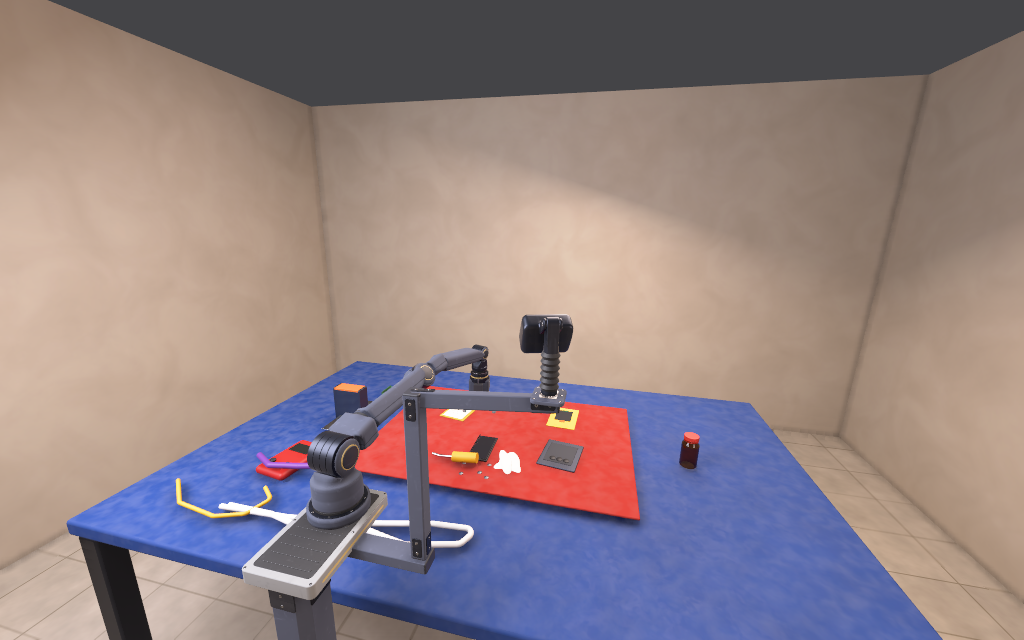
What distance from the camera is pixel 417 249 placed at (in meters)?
3.571

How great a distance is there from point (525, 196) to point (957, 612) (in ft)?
10.944

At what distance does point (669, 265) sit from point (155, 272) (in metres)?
3.514

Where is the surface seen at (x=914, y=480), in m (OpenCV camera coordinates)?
(2.466, 0.984, 2.380)

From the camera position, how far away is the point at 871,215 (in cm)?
273.9

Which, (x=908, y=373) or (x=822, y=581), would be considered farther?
(x=908, y=373)

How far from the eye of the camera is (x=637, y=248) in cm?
314.0

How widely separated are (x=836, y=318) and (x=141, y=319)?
15.402ft

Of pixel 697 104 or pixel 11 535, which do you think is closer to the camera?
pixel 11 535

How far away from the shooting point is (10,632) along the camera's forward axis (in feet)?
5.082

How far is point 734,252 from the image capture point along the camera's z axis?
2.989m

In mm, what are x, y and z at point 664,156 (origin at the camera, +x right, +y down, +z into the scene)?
(1156, -1239, 2944)

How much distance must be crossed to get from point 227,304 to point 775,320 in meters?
4.140

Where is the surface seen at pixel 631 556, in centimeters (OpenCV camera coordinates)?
(31.9, 63.1, 103.6)

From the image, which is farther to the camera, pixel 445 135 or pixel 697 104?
pixel 445 135

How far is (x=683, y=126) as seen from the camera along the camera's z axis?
113.04 inches

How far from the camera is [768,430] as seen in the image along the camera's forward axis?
5.562 ft

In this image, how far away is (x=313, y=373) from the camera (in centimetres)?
375.5

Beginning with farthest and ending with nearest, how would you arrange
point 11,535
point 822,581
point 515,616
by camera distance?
point 11,535 > point 822,581 > point 515,616

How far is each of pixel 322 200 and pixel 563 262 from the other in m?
2.349

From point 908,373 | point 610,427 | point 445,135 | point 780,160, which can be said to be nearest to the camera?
point 610,427

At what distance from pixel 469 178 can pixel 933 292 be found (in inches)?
127.40

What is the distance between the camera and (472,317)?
3.604m
